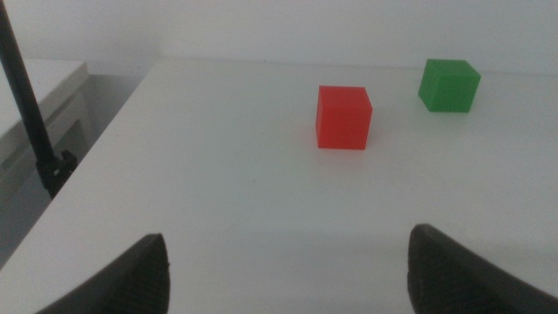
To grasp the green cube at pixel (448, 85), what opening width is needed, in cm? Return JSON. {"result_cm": 7.1}
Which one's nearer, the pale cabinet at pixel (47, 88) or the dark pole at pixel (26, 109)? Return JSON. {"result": "dark pole"}
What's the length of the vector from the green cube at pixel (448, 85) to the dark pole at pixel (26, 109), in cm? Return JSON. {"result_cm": 48.8}
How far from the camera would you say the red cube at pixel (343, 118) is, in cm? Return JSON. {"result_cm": 40.4}
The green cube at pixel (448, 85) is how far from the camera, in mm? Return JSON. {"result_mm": 484}
